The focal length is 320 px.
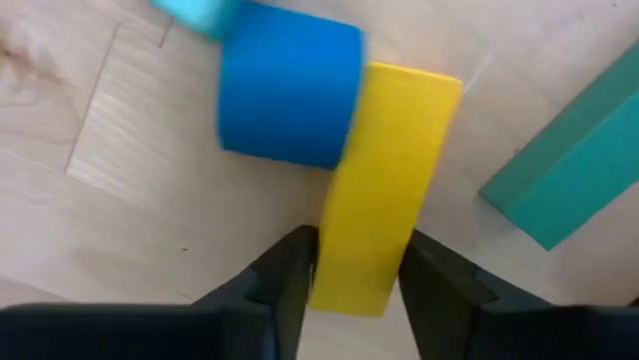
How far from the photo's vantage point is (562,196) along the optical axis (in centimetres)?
9.3

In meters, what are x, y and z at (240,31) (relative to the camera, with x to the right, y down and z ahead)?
(-0.017, -0.031, 0.066)

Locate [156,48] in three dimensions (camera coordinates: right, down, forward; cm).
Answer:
(-4.3, -3.4, 8.2)

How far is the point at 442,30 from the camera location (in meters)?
0.08

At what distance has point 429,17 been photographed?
0.08 meters

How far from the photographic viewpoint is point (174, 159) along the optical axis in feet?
0.31

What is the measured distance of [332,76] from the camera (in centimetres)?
6.7

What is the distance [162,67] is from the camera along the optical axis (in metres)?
0.08

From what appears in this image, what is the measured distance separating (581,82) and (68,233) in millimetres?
162

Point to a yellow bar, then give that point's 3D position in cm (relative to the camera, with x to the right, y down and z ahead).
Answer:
[384,190], at (1.6, 0.2, 8.4)

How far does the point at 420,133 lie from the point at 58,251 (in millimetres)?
119

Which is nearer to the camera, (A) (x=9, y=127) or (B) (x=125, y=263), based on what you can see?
(A) (x=9, y=127)

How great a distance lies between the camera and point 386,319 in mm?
125

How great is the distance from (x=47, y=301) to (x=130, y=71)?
0.294 ft

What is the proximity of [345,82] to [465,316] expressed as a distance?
2.07 inches

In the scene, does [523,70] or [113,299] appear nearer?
[523,70]

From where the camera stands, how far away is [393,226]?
0.09m

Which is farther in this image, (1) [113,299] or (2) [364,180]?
(1) [113,299]
